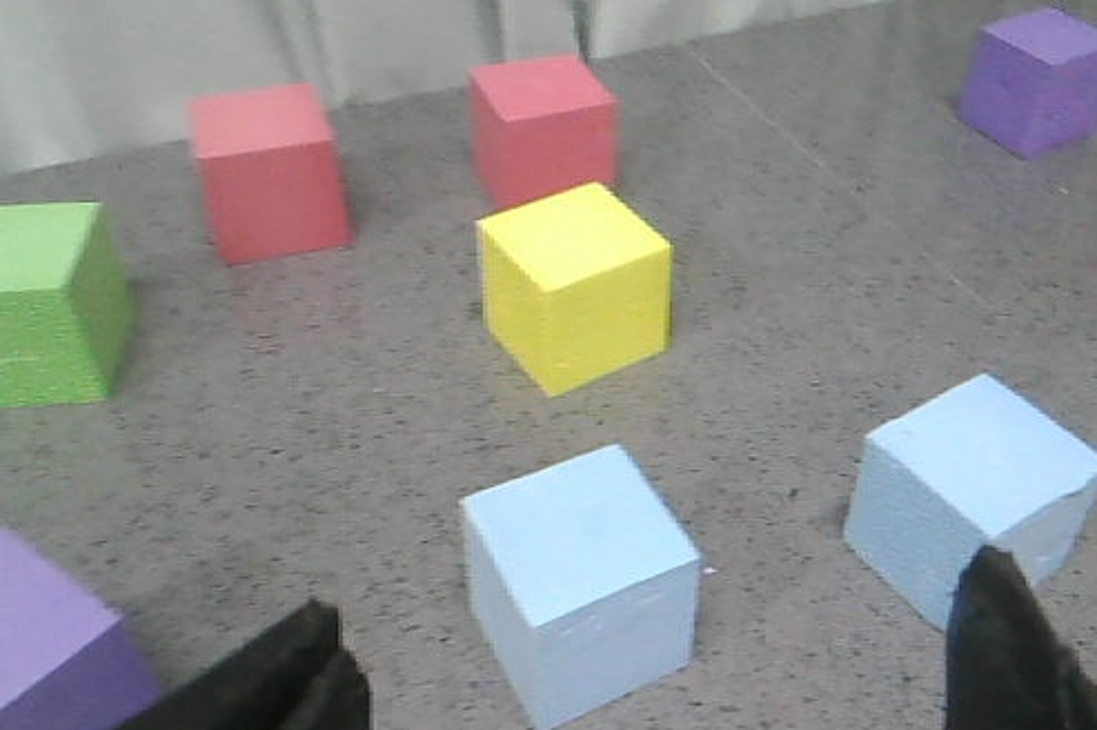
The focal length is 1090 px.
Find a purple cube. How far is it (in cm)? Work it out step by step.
Location: (1044, 67)
Endpoints: (1014, 149), (1063, 13)
Size in pixels = √((1063 − 1014)² + (149 − 13)²) = 145 px
Physical size ≈ 8.5 cm
Depth = focal length × physical size ÷ size in pixels = 1090 × 8.5 ÷ 145 = 63.9 cm
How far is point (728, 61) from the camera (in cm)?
72.5
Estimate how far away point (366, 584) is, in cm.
40.6
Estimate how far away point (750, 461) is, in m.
0.459
